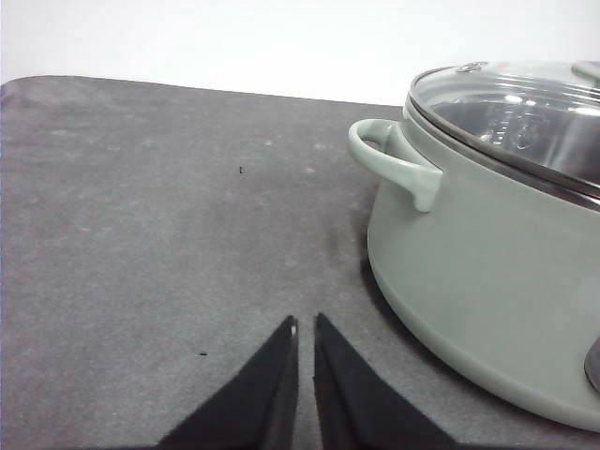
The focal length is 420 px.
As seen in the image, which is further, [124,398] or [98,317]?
[98,317]

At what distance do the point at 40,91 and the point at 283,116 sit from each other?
1.132ft

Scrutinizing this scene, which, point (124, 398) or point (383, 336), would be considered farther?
point (383, 336)

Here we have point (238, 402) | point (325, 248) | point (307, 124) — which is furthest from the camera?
point (307, 124)

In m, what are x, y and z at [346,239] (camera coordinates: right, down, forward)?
(0.030, 0.014, 0.376)

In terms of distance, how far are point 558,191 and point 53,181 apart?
0.413m

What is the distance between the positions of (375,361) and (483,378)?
0.207 feet

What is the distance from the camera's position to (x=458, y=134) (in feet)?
0.689

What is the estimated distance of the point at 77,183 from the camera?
15.90 inches

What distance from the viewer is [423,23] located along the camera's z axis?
68.1cm

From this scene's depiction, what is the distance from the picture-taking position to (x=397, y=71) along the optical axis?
719mm

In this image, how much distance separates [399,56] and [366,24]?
7.7 centimetres

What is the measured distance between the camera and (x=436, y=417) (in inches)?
9.28

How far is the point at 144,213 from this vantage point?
37.4cm

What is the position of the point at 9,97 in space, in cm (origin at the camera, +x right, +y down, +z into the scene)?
(-40.5, -16.9, 57.0)

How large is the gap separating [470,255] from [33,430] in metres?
0.229

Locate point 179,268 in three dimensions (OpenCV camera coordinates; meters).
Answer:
(-0.099, 0.033, 0.319)

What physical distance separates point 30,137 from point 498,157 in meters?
0.494

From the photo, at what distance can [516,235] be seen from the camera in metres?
0.190

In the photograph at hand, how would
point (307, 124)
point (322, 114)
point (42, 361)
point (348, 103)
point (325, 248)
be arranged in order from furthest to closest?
point (348, 103) → point (322, 114) → point (307, 124) → point (325, 248) → point (42, 361)

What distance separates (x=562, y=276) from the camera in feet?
0.597

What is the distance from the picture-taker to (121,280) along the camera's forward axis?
30.1cm
